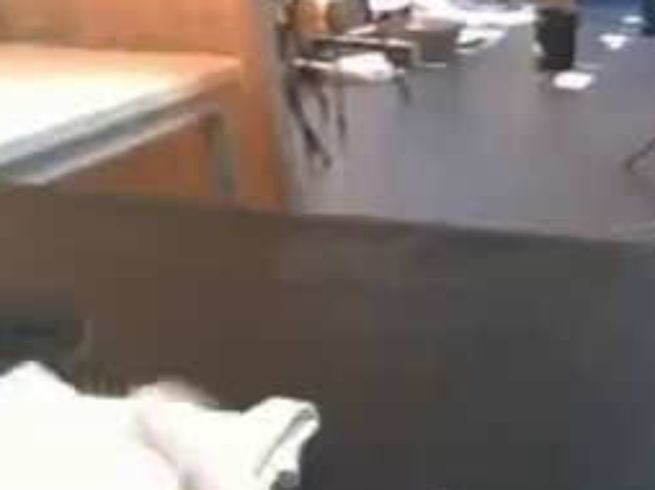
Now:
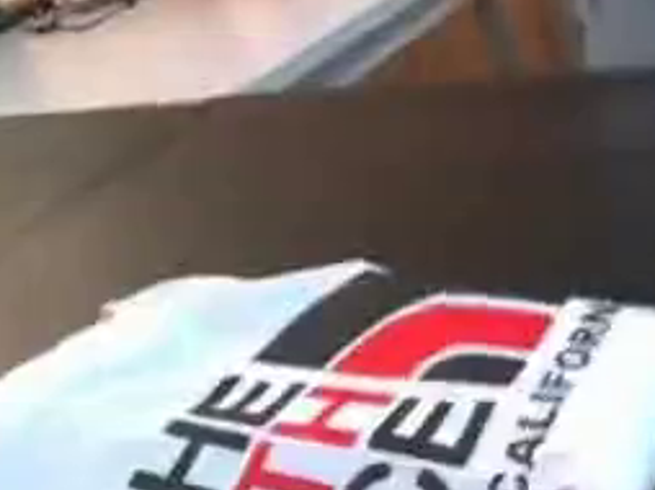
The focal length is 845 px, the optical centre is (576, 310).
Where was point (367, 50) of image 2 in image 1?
[74, 151]
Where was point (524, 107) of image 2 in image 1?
[201, 229]
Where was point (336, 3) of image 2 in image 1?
[51, 102]
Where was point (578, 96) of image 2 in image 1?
[249, 228]
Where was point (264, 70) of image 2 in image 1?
out of view
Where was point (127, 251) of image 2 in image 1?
out of view
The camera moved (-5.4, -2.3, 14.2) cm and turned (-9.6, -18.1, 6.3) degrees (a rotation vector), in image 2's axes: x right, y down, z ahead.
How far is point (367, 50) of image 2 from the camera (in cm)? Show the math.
Match in image 1: (74, 151)
Lens distortion: too large to triangulate
Estimated depth ≈ 90.9 cm
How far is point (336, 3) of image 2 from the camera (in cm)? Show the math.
Match in image 1: (51, 102)
Lens distortion: too large to triangulate
Estimated depth ≈ 95.9 cm
